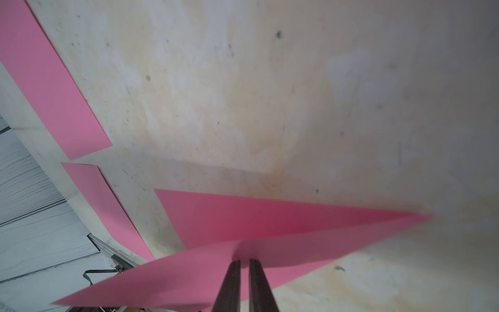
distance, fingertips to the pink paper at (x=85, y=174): 31 centimetres.
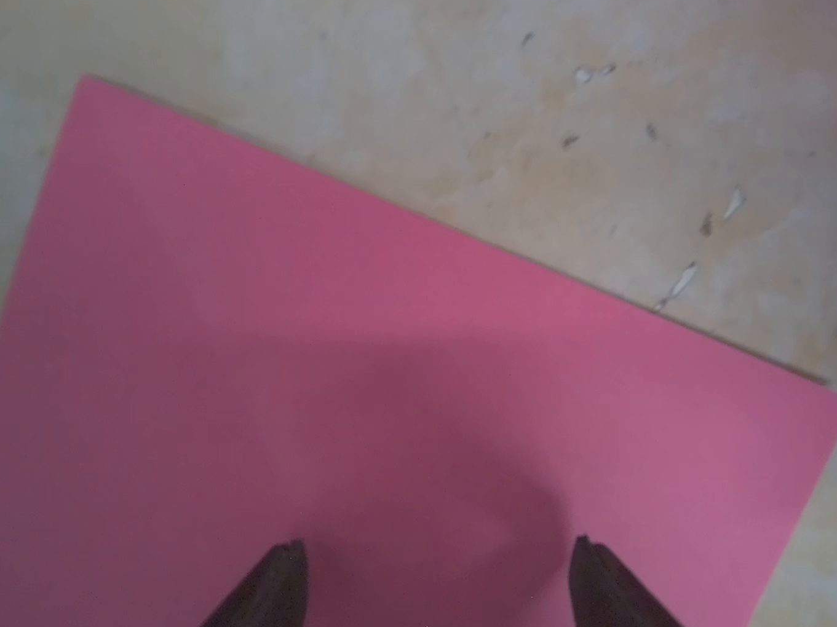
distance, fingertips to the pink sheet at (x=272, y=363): 5 centimetres.
